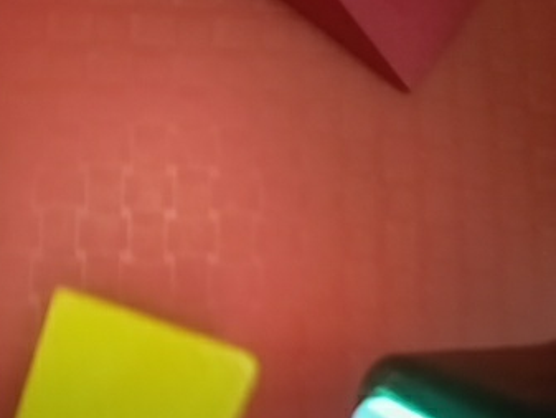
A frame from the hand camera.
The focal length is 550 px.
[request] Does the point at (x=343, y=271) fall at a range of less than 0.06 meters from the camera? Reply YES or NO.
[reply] NO
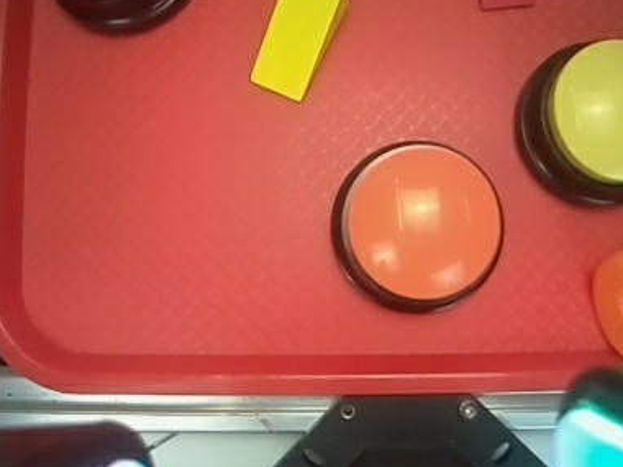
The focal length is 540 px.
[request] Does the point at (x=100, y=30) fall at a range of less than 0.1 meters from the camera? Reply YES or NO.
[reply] NO
